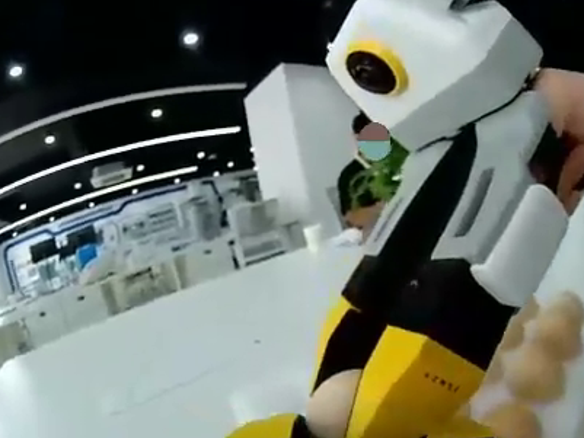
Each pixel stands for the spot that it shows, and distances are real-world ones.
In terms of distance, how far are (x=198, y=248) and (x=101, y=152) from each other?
3.288 m

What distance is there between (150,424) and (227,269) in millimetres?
2458

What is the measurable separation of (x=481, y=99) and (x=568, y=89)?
4.5 cm

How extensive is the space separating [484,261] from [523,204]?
0.019 metres

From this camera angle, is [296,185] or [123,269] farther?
[296,185]

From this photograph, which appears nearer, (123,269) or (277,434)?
(277,434)

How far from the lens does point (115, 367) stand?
16.45 inches

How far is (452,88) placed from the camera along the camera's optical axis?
9.2cm

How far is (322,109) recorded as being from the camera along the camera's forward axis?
3.525 meters

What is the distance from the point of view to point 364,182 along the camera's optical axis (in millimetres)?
790

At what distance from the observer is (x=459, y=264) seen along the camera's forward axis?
0.226 feet

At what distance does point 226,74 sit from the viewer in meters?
3.698

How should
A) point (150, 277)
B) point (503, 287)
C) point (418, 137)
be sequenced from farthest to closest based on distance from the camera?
point (150, 277), point (418, 137), point (503, 287)

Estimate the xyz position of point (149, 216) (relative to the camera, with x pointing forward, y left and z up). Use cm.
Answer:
(570.0, 284.5, 15.0)

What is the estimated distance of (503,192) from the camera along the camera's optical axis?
0.069 m

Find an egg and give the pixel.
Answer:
(328, 418)

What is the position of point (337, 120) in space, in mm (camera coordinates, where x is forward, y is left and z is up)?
(3605, -504, 1211)

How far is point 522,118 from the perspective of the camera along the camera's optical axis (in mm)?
77
